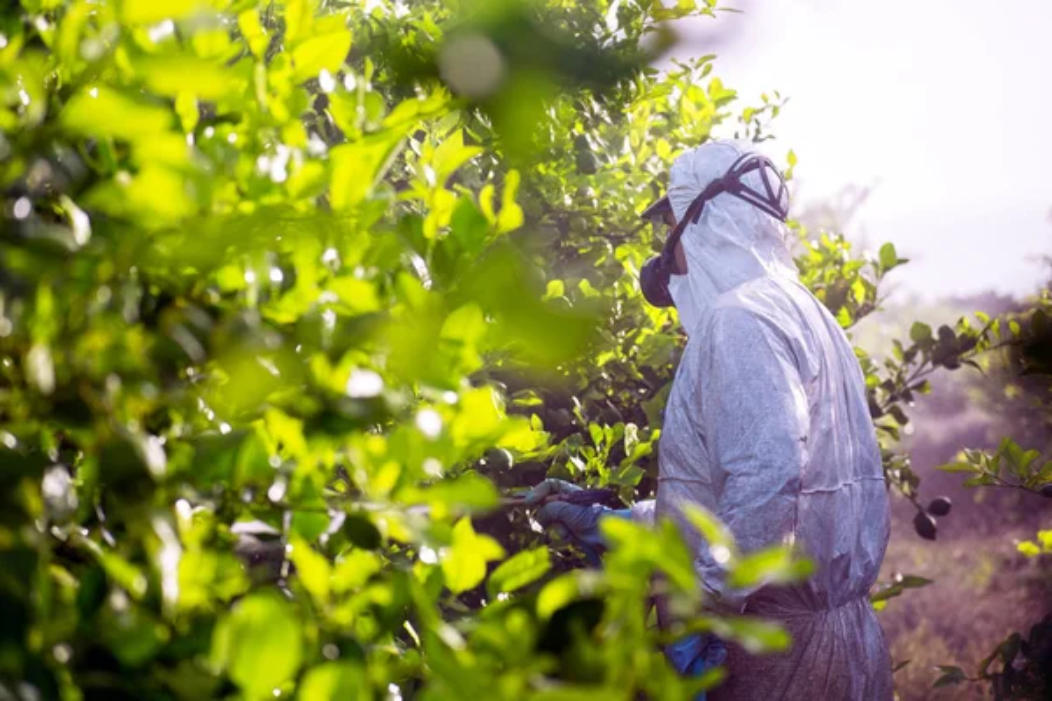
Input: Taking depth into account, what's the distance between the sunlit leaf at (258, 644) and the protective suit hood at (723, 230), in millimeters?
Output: 1544 mm.
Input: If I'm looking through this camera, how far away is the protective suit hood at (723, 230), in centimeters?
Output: 247.8 cm.
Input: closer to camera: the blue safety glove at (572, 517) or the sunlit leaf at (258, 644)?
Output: The sunlit leaf.
